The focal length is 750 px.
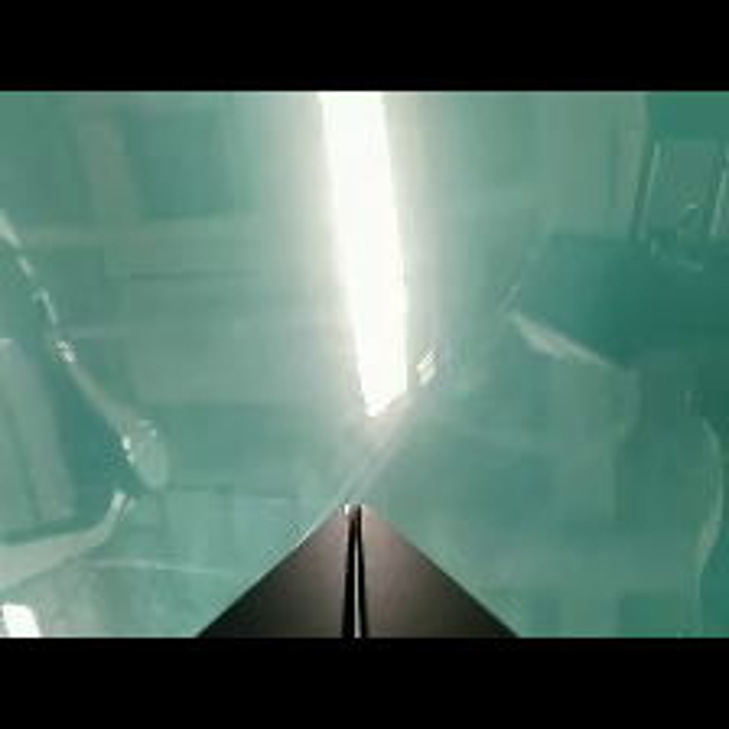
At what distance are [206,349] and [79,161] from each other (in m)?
0.081

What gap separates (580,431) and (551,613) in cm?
7.3

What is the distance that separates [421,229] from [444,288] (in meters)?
0.020

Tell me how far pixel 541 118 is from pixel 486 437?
101mm

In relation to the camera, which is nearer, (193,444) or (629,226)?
(629,226)

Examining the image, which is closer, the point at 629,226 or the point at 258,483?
the point at 629,226

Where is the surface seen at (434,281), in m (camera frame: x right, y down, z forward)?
(0.038, -0.039, 0.238)

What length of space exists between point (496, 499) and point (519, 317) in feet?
0.216

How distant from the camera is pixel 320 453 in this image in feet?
0.913

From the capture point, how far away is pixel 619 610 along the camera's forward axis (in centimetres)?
26.0

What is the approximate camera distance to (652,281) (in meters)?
0.216

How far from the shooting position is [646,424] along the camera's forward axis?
232 millimetres

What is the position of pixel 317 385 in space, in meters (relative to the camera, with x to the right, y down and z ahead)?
(0.000, -0.007, 0.267)

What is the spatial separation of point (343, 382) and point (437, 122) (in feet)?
0.298

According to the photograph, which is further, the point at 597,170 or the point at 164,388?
the point at 164,388

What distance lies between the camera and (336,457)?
0.907 ft

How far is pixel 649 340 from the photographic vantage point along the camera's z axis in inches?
8.76

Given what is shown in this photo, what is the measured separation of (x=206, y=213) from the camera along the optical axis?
25.8 centimetres

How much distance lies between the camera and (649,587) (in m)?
0.253

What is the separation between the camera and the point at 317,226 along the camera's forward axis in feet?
0.804

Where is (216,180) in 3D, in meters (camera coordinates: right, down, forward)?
(-0.034, -0.076, 0.252)
